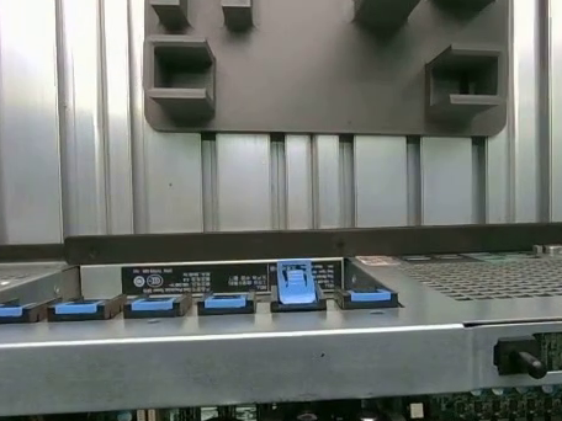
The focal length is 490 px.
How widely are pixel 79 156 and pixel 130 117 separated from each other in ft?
0.120

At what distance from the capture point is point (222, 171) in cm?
28.2

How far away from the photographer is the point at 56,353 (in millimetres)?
112

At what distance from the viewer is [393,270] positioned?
21.5 cm

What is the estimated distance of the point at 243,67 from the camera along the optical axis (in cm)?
27.7

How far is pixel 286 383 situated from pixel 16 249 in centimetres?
22.4

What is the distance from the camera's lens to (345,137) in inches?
11.16

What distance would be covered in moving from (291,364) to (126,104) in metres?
0.215

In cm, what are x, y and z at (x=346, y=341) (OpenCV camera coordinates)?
(1.6, 3.1, 11.4)

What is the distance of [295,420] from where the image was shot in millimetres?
104

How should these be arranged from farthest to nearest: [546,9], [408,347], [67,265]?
[546,9], [67,265], [408,347]

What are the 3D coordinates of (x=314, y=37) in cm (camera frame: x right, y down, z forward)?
(2.0, -9.9, 27.8)

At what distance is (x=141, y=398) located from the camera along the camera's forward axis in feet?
0.369

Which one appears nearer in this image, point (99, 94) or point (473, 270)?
point (473, 270)

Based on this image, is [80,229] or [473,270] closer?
[473,270]

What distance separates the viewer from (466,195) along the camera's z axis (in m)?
0.284

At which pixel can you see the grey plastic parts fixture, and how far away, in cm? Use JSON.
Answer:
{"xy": [314, 42], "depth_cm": 27.8}

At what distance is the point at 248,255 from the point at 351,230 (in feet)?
0.192
